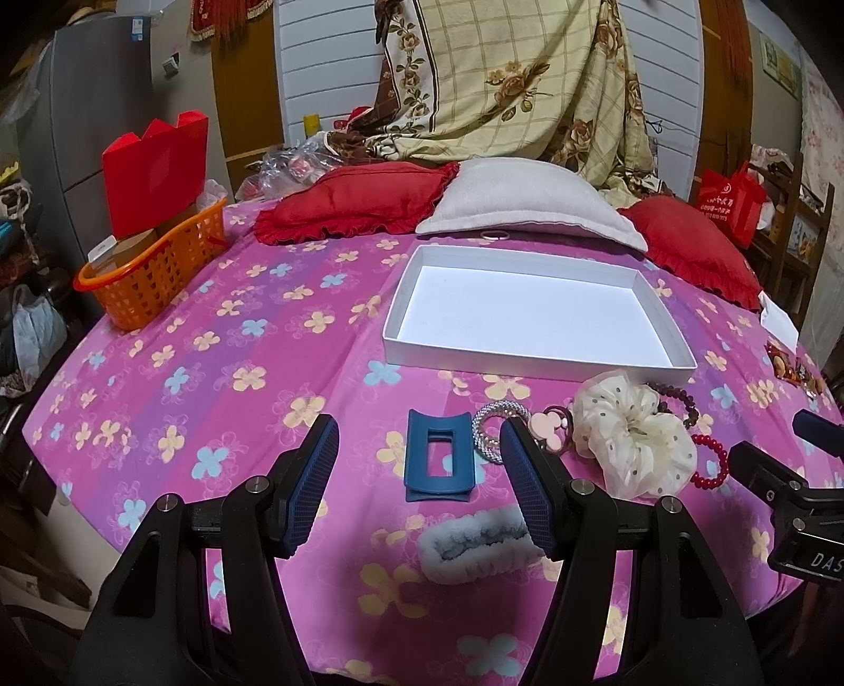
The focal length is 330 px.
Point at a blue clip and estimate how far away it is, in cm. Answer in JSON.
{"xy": [423, 487], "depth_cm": 20.0}
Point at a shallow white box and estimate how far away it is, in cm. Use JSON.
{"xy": [488, 311], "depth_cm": 37.9}
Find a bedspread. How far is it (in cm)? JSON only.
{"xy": [191, 403], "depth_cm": 28.2}
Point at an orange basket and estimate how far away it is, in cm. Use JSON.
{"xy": [142, 289], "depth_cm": 35.2}
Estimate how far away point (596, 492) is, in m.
0.070
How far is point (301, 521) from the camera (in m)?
0.074
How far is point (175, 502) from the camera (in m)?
0.061
